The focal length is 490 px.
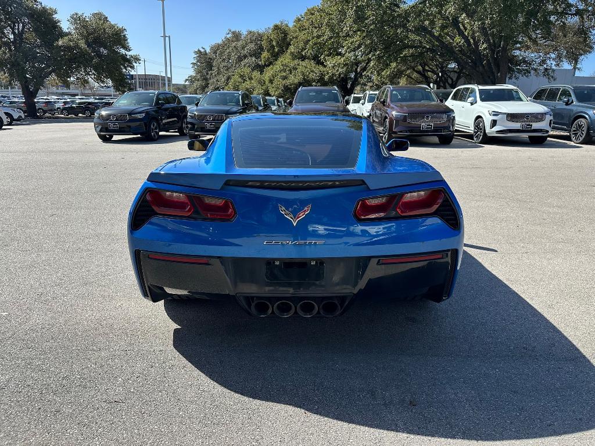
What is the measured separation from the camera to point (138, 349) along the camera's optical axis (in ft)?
9.97

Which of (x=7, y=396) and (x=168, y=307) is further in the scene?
(x=168, y=307)

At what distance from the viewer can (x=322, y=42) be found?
32438mm

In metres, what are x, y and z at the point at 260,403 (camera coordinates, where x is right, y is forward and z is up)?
(-0.19, 2.50, -0.92)

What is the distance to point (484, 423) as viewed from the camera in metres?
2.35

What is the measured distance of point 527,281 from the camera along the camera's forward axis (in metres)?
4.16

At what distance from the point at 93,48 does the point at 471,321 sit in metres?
41.0

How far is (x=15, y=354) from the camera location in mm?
2943

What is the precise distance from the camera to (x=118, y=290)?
3.95m

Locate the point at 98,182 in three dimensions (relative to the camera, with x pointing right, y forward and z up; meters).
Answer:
(-3.53, 8.79, 0.73)

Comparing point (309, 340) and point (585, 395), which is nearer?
point (585, 395)

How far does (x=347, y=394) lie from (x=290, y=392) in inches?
11.6

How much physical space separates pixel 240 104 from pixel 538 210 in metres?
11.7

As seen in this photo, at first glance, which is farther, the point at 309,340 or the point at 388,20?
the point at 388,20

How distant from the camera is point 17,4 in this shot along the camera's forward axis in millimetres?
34938

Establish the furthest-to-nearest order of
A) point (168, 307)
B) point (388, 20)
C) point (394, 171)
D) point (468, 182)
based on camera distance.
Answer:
point (388, 20) > point (468, 182) > point (168, 307) > point (394, 171)

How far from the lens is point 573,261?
4.69 meters

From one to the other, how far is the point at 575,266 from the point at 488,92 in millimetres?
12719

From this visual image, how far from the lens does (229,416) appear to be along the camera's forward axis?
239cm

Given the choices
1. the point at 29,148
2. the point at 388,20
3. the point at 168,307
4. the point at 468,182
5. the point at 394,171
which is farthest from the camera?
the point at 388,20

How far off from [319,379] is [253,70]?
6271 centimetres

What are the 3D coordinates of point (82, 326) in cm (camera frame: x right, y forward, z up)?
(-144, 331, -69)

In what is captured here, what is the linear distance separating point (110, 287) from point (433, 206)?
2643 mm
